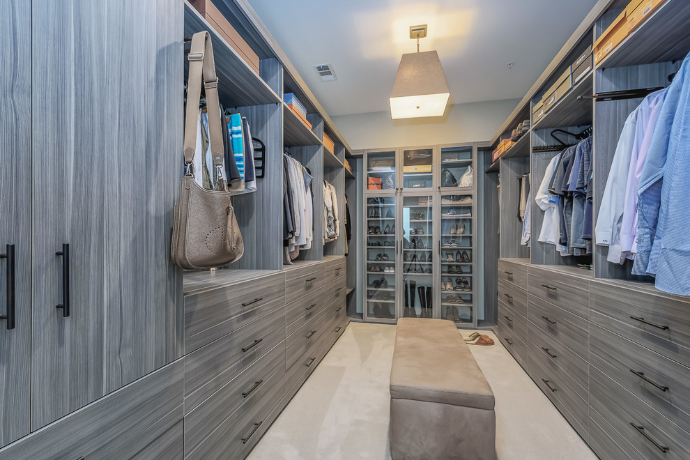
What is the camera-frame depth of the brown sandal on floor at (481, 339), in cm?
316.6
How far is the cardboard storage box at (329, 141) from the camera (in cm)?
322.7
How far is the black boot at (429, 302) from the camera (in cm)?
387.7
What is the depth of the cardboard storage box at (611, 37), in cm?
150.5
